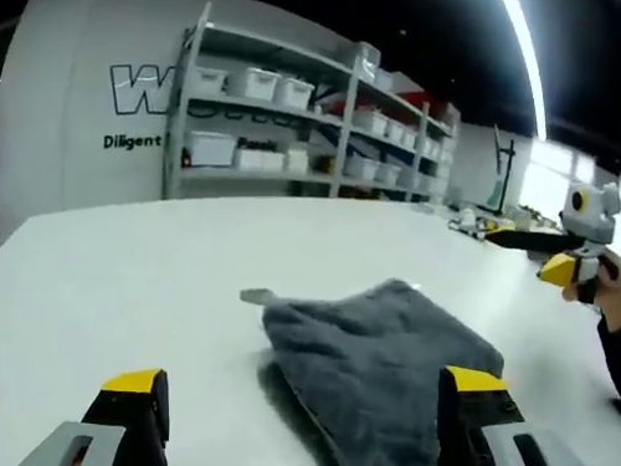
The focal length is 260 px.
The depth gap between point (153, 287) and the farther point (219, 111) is 6.5 feet.
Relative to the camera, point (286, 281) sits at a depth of 1.2 feet.
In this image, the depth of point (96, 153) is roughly 5.3 feet.
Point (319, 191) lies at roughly 11.0 feet from the camera.
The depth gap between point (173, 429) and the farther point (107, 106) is 4.6 feet.
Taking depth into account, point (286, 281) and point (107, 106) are 7.7 feet apart.
